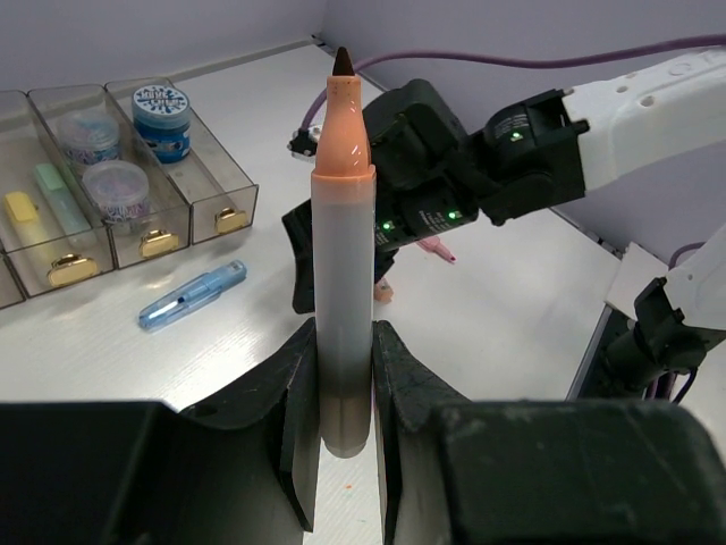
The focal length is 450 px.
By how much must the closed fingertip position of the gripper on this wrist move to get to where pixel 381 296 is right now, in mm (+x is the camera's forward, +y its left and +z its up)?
(372, -24, -5)

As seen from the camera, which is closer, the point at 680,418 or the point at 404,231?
the point at 680,418

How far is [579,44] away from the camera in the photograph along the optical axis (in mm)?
665

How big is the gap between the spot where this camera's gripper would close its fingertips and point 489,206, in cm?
21.9

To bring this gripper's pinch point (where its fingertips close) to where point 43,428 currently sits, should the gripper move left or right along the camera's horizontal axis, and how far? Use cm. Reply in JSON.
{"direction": "left", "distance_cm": 1.9}

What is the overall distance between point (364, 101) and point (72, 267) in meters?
0.56

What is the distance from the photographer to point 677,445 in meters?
0.03

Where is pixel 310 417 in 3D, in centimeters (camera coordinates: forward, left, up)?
(7.2, 0.9, -2.3)

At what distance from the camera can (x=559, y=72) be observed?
700mm

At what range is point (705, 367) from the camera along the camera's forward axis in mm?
632

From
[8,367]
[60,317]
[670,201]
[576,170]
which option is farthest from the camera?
[670,201]

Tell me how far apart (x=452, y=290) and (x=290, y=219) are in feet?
0.88

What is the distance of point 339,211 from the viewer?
0.317 feet

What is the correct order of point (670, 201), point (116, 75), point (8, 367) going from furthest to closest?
point (670, 201) → point (116, 75) → point (8, 367)

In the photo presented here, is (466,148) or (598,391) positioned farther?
(598,391)

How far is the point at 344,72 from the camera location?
0.10 m

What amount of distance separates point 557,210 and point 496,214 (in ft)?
1.68

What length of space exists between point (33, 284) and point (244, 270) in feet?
0.62

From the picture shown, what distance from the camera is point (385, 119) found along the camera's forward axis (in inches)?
12.08

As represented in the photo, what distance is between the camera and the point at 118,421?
3.4 cm

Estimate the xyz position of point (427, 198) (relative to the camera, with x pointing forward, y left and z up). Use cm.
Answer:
(35.1, -4.8, 6.4)

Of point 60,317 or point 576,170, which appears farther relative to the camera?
point 60,317

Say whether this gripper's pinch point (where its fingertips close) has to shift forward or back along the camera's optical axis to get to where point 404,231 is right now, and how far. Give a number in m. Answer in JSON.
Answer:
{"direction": "forward", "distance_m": 0.227}

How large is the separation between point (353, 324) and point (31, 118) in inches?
22.22

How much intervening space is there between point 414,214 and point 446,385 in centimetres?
28.6

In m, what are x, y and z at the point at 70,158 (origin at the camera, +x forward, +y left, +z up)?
(0.478, 0.322, 0.131)

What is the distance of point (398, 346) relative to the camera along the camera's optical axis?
113 millimetres
